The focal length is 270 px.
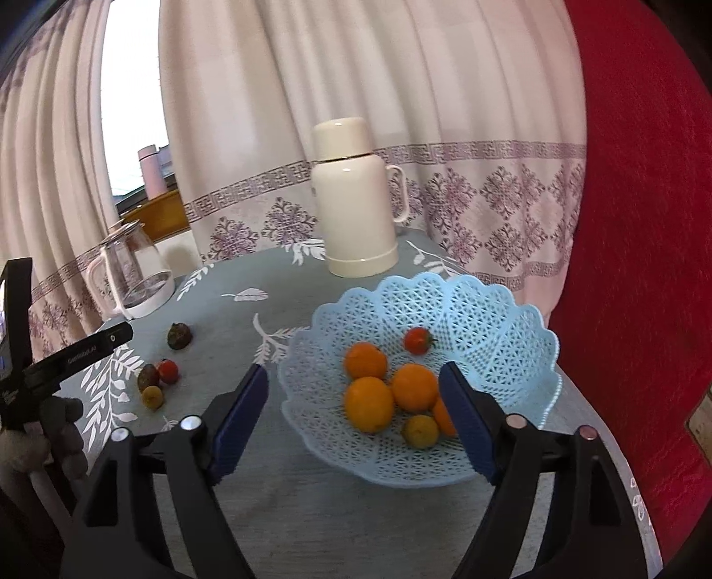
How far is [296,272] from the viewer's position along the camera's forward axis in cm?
48.6

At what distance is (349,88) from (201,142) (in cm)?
36.9

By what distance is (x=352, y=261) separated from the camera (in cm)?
42.4

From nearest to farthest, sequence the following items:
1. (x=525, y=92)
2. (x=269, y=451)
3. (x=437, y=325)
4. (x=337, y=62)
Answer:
(x=269, y=451) → (x=437, y=325) → (x=337, y=62) → (x=525, y=92)

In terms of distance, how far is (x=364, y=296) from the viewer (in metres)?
0.285

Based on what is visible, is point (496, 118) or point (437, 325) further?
point (496, 118)

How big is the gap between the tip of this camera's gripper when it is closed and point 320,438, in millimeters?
66

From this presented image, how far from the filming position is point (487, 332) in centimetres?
23.7

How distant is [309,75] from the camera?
19.20 inches

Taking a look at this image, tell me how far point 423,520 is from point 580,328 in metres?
1.019

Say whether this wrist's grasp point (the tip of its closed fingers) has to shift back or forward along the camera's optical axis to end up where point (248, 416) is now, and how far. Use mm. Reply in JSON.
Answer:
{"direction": "back", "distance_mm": 42}

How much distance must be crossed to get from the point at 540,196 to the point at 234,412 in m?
0.916

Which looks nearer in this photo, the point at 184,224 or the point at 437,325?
the point at 437,325

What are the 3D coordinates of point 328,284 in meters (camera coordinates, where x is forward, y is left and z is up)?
(0.426, 0.039, 0.014)

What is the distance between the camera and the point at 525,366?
0.596 ft

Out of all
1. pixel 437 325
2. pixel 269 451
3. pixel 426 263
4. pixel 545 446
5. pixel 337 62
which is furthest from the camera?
pixel 337 62

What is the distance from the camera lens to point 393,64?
470 mm

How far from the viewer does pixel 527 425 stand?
6.5cm

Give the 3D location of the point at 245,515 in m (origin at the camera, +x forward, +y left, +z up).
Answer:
(0.138, 0.078, -0.161)

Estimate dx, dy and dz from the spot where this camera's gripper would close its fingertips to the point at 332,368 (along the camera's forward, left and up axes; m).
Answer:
(0.112, 0.020, -0.031)

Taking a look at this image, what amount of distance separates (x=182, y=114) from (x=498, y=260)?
94.1 cm

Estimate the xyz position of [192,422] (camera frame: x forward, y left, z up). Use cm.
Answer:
(6.7, 4.9, -3.9)

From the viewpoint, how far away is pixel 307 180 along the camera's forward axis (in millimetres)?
580

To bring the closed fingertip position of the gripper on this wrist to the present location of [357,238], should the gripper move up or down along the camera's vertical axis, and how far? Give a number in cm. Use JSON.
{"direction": "up", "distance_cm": 11.8}

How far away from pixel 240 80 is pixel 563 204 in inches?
39.00

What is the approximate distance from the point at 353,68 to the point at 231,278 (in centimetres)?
55.0

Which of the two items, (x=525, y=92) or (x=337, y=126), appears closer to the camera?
(x=337, y=126)
